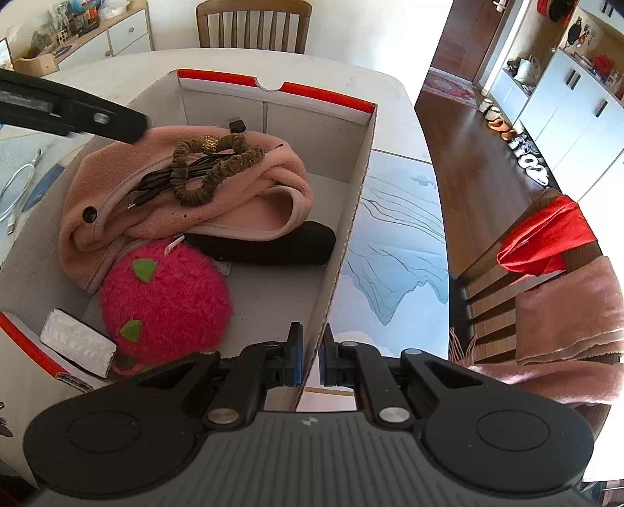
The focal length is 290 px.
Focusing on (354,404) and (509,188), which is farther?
(509,188)

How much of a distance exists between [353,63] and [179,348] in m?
1.296

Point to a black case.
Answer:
(273, 246)

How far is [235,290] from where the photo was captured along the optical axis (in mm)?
237

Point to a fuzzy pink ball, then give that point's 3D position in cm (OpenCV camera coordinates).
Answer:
(166,302), at (-8.7, 2.6, 16.1)

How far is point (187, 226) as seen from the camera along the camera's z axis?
0.184 m

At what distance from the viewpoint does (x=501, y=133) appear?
1828mm

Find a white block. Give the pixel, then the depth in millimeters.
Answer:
(78, 343), 133 millimeters

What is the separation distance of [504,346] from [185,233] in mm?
614

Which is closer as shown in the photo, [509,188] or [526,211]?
[526,211]

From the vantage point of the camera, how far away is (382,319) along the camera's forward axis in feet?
0.792

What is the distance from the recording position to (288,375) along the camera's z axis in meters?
0.087

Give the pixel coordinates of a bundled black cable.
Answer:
(164, 181)

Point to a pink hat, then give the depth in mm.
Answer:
(153, 220), 182 mm

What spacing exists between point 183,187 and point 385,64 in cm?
124.0

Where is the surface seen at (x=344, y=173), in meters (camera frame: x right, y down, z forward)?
(0.037, -0.090, 0.297)

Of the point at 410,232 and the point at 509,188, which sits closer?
the point at 410,232

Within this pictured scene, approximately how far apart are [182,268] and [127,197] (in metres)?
0.071

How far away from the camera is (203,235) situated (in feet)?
0.630

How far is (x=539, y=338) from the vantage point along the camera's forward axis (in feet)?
1.168

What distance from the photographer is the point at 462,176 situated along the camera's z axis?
1.478 meters

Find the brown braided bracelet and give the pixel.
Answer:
(213, 166)

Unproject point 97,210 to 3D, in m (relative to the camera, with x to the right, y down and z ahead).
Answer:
(-0.146, -0.033, 0.160)
